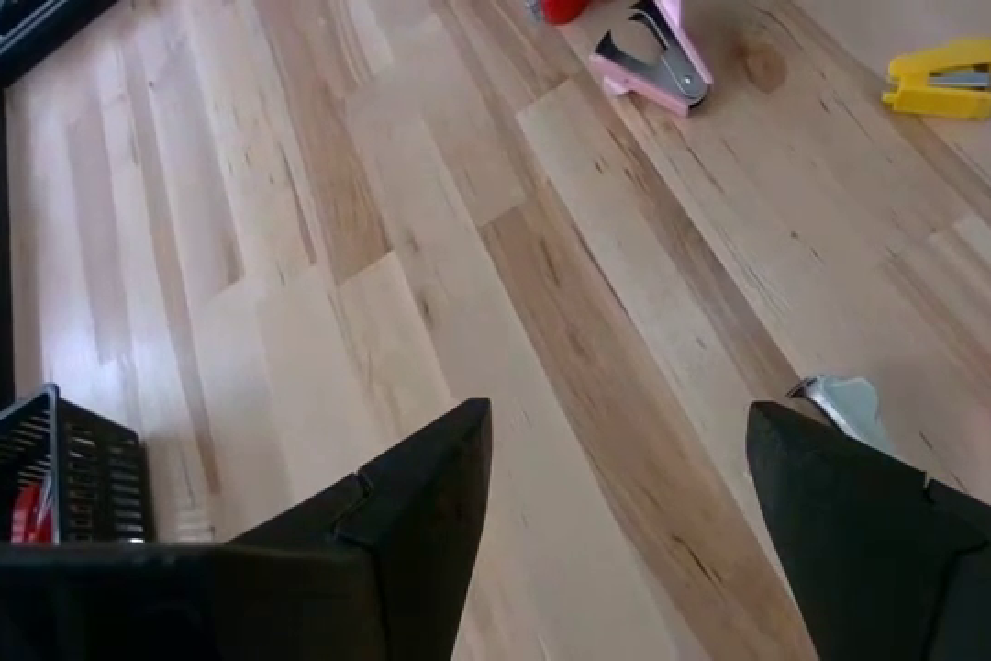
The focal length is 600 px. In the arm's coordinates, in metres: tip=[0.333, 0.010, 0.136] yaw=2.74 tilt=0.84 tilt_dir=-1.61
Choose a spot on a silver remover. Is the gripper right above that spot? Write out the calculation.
Silver remover: at (839, 399)
Where the gripper would land: (731, 520)
Gap right in the image ≈ 0.042 m
Gap up in the image ≈ 0.033 m
Image right, in the arm's axes = (cos(yaw), sin(yaw)) = (cos(2.74), sin(2.74)) = (-0.920, 0.391)
Image up, in the arm's axes = (-sin(yaw), cos(yaw)) = (-0.391, -0.920)
Move = gap right × image right + gap up × image up = 0.042 × (-0.920, 0.391) + 0.033 × (-0.391, -0.920) = (-0.052, -0.014) m
New position = tip + move = (0.333, 0.010) + (-0.052, -0.014) = (0.281, -0.004) m
Distance to move = √((-0.052)² + (-0.014)²) = 0.054 m
Lined up (within 0.02 m)? 0.054 ≥ 0.02, so no
